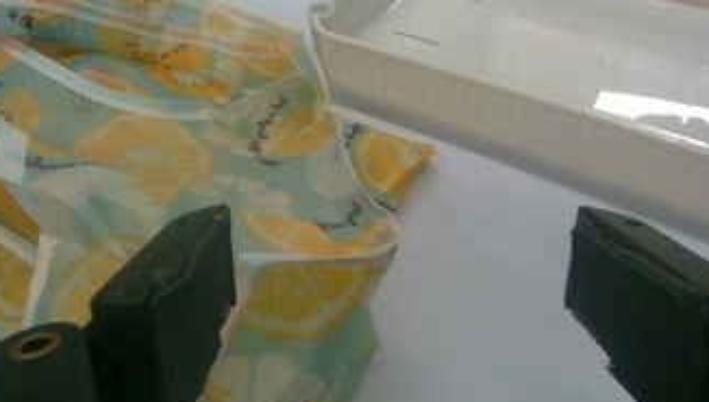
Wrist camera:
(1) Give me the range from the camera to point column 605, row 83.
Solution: About 29.1 cm.
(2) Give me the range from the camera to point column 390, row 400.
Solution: About 18.0 cm.
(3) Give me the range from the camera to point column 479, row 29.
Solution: About 32.9 cm.
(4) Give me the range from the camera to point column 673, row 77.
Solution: About 29.1 cm.
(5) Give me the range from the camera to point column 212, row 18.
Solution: About 22.7 cm.
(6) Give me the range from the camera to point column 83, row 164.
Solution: About 17.2 cm.
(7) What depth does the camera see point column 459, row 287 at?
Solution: I'd estimate 20.9 cm.
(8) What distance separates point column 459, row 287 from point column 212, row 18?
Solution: 17.1 cm
